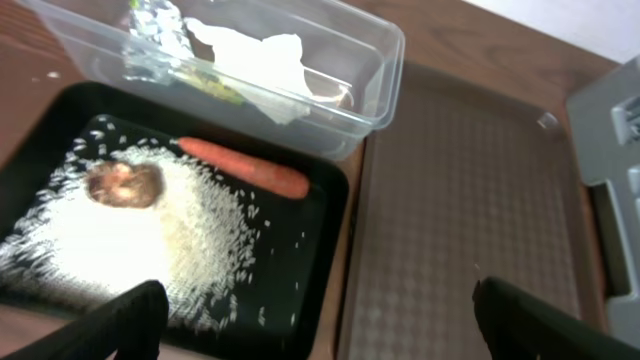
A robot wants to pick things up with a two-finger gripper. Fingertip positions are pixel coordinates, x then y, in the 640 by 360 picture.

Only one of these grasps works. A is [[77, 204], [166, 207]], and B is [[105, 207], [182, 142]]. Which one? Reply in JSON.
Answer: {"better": "A", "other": "blocked"}

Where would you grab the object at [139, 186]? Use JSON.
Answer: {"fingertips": [[115, 222], [133, 159]]}

